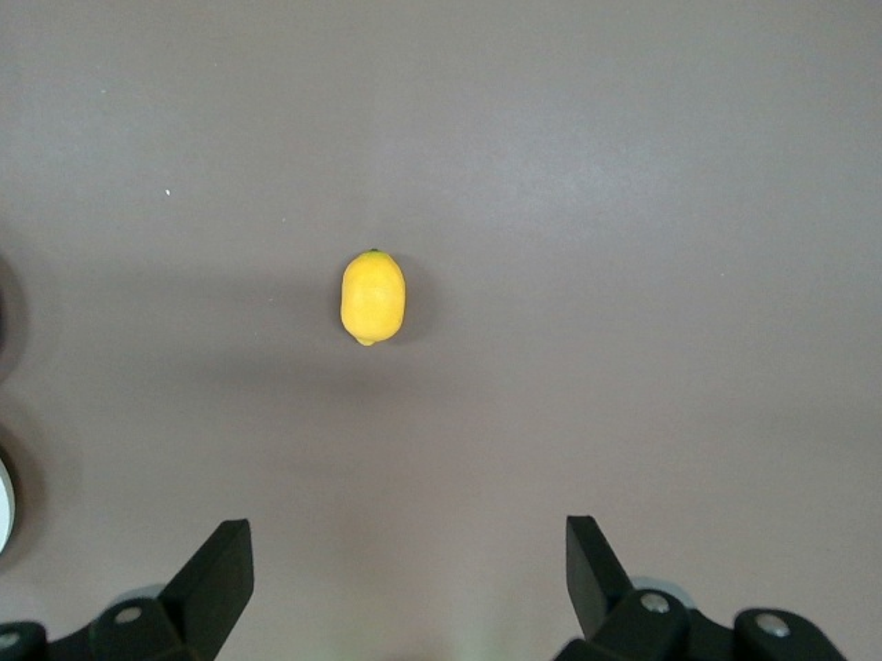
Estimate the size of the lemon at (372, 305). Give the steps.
True span ≈ 9.0 cm
Opposite edges: (372, 249), (372, 343)
Span in pixels = 343 - 249 = 94 px
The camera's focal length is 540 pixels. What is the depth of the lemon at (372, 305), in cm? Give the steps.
Depth = focal length * true span / span in pixels = 540 * 9.0 / 94 = 51.7 cm
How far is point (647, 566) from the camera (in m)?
0.607
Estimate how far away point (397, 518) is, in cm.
60.4
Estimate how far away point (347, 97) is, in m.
0.511
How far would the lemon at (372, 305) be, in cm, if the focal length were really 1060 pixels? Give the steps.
Depth = focal length * true span / span in pixels = 1060 * 9.0 / 94 = 101.5 cm
